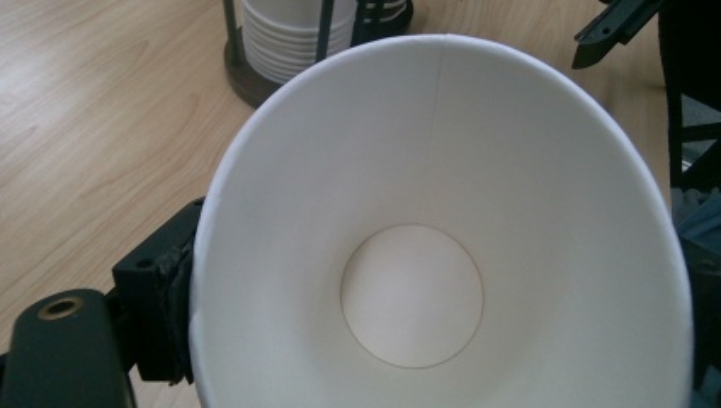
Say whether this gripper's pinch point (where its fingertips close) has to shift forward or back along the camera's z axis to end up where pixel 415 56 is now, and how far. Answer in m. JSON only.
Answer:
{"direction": "back", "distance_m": 0.036}

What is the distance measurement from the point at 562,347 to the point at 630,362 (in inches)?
0.61

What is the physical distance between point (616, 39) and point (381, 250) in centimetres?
15.2

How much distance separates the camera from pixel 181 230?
7.1 centimetres

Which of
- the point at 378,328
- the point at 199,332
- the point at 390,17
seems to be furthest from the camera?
the point at 390,17

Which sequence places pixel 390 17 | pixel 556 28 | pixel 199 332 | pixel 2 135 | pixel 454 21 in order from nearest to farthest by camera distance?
pixel 199 332 < pixel 2 135 < pixel 390 17 < pixel 454 21 < pixel 556 28

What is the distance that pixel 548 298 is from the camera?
85mm

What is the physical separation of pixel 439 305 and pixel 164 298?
84mm

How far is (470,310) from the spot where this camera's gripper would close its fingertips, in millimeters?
36

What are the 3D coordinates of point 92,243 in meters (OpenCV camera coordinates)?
(-0.142, 0.021, 0.194)

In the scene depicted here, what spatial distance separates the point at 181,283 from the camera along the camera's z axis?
6.5 cm

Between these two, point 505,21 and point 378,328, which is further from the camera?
point 505,21

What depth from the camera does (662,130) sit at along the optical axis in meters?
0.326

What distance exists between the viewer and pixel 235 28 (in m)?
0.239

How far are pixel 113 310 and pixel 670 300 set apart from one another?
9.2cm

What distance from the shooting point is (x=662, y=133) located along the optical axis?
1.065 feet

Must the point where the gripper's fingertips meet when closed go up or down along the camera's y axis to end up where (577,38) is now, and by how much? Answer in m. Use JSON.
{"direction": "up", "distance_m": 0.088}

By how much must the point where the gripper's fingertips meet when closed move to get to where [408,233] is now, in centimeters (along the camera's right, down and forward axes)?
(0.7, 0.3, 1.2)

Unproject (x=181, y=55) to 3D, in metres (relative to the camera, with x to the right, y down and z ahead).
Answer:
(-0.134, -0.111, 0.274)

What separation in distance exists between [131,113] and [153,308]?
22.6cm

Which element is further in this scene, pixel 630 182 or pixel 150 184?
pixel 150 184

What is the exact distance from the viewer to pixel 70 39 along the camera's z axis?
264 millimetres

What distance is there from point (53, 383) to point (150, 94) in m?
0.249

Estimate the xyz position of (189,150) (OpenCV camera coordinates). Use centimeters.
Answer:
(-10.8, -3.4, 23.4)

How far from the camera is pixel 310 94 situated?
3.01 inches

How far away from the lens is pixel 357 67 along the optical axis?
77 mm
